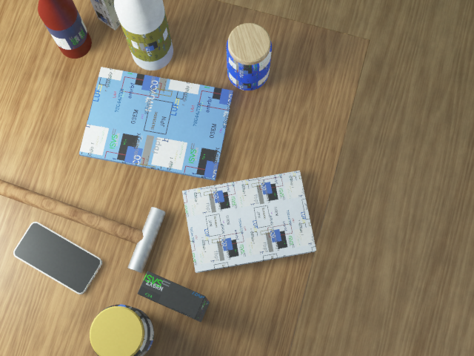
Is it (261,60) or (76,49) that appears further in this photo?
(76,49)

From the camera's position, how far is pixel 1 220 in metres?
1.17

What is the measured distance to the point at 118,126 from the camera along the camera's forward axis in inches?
47.16

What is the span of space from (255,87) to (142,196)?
0.28 metres

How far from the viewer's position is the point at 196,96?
1211 mm

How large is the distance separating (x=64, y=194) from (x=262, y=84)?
1.315 feet

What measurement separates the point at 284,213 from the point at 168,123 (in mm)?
260

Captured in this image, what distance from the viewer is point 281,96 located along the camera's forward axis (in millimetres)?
1222

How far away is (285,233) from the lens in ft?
3.76

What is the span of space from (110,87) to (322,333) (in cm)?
106.7

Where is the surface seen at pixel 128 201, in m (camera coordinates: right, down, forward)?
(-0.189, 0.041, 1.177)

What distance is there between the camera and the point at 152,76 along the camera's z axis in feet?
4.04

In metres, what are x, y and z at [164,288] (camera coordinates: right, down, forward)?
(-0.104, 0.158, 0.971)

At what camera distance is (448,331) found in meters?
1.95

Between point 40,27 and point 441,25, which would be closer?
point 40,27

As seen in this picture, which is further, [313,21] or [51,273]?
[313,21]

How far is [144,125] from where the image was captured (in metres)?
1.20
